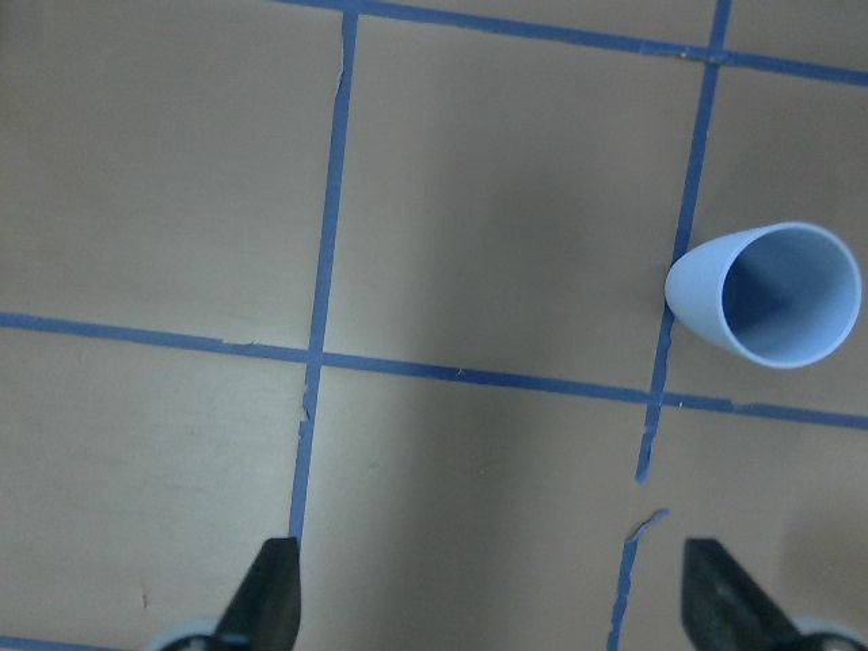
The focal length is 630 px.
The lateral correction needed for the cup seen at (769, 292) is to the right.
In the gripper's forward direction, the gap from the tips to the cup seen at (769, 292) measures 0.25 m.
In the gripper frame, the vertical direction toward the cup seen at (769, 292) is up.
